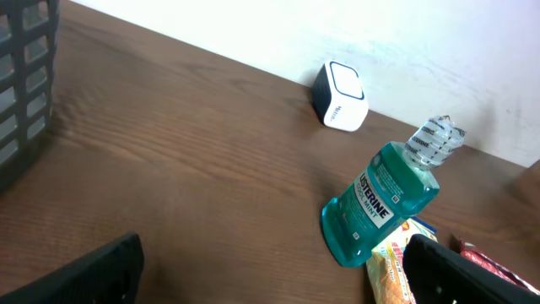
What is the distance between pixel (213,228) and pixel (197,212), measured point to point? (Unit: cm) Roughly is fine.
Answer:
2 cm.
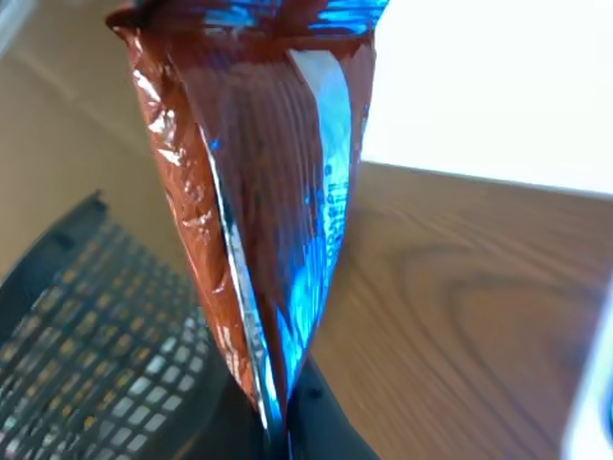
What is the distance between pixel (469,210) and pixel (491,401), measured point to point?
1) 10 cm
2) 49 cm
3) 29 cm
4) 17 cm
Answer:
4
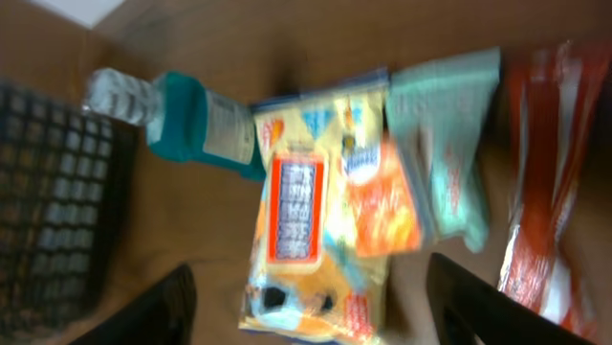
What is the distance between pixel (153,106) and pixel (265,96), measured point to point?
1) 24 cm
2) 39 cm
3) 61 cm
4) 15 cm
Answer:
4
